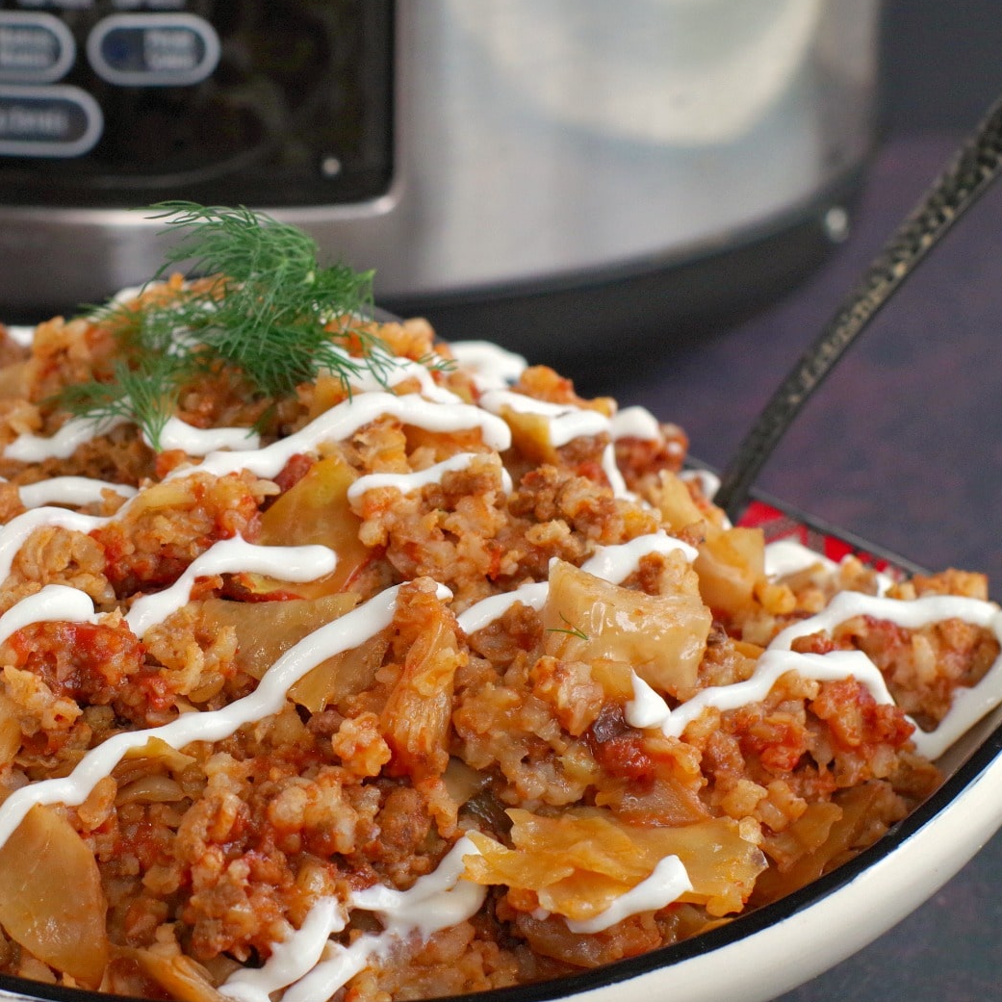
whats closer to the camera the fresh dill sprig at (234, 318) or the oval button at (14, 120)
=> The fresh dill sprig sits closer.
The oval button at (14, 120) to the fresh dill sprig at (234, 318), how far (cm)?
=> They're about 11.0 centimeters apart.
